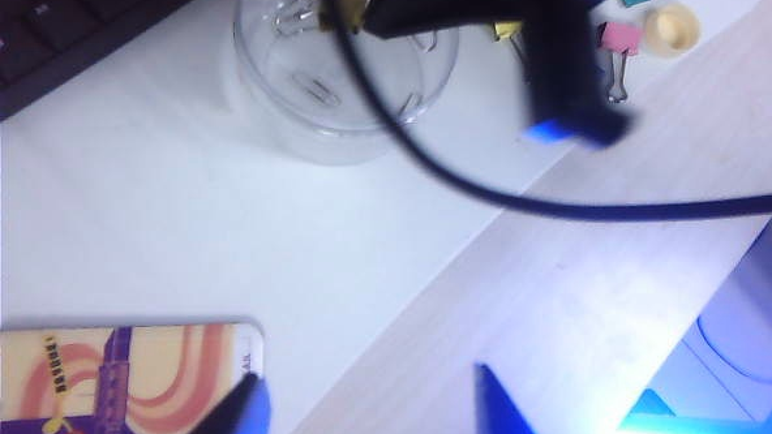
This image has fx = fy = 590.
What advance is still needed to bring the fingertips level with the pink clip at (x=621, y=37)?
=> The pink clip at (x=621, y=37): 11.6 inches.
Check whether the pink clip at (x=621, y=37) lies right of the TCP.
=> Yes.
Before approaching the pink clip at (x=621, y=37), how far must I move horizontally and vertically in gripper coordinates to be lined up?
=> Move the gripper 5.0 inches to the right and 1.5 inches down.
